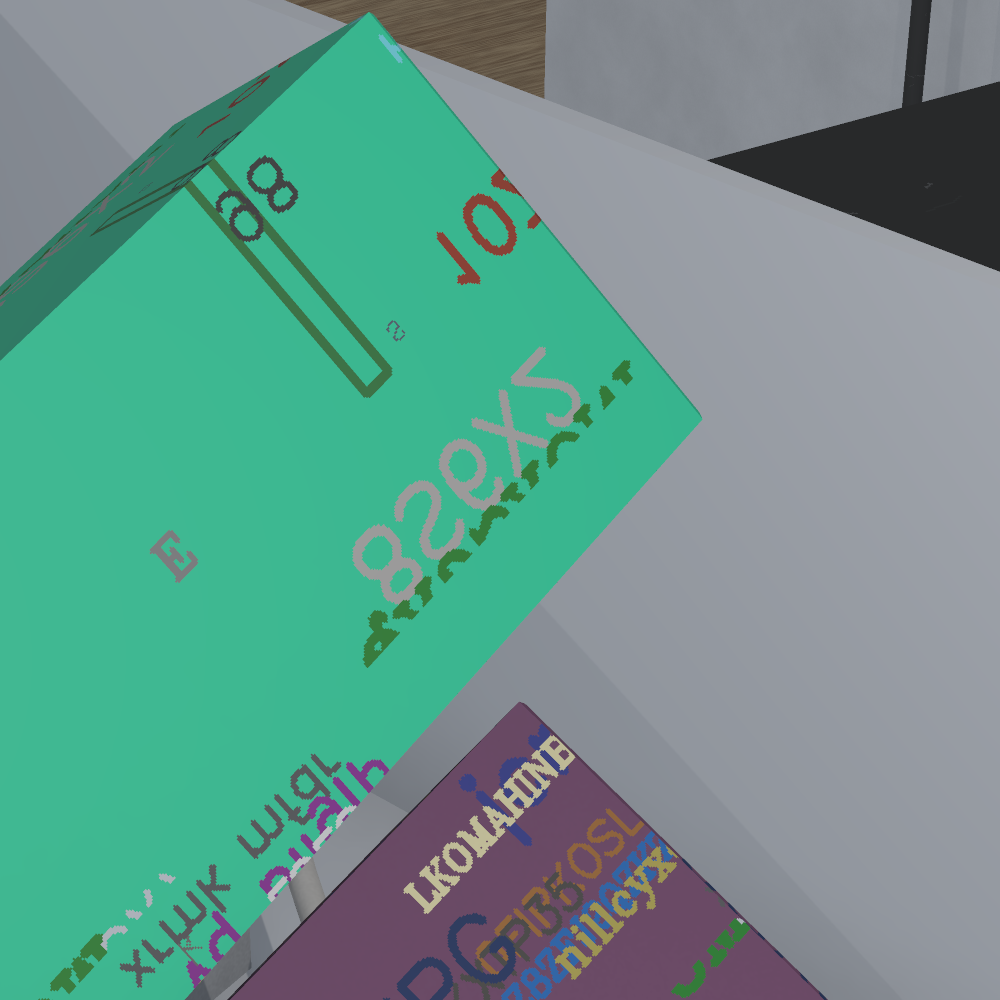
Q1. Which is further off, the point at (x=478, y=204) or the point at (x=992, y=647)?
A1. the point at (x=992, y=647)

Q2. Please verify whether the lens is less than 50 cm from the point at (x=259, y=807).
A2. yes

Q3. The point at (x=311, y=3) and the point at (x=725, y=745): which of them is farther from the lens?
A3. the point at (x=311, y=3)

